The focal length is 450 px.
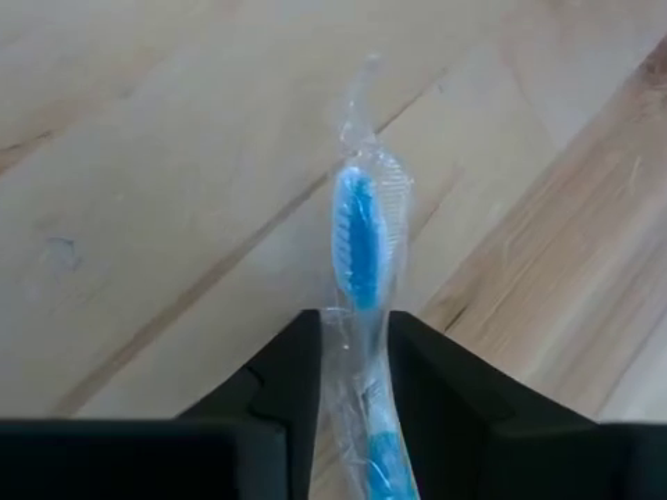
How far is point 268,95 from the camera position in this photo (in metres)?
0.104

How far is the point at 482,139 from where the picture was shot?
0.428 ft

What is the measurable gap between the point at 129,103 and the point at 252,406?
0.068 meters

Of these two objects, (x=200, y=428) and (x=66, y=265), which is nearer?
(x=200, y=428)

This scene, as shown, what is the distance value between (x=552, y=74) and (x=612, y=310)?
80mm

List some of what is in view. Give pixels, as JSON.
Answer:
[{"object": "clear-wrapped blue toothbrush", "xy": [356, 243]}]

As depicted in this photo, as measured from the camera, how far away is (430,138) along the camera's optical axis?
4.84 inches

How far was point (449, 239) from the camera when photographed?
126 mm

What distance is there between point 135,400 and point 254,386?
0.137ft

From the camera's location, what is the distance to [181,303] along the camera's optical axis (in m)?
0.097

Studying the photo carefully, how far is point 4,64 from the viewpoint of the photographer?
8.2 cm

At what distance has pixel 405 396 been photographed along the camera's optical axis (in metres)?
0.091

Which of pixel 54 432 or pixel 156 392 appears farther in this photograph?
pixel 156 392

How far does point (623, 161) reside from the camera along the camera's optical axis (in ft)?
0.513

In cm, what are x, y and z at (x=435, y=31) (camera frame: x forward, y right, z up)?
(12.3, 2.8, 5.9)

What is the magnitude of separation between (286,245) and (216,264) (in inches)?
0.68

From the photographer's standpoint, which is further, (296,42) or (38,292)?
(296,42)

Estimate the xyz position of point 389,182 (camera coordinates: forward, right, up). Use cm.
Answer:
(11.8, 1.4, 1.8)
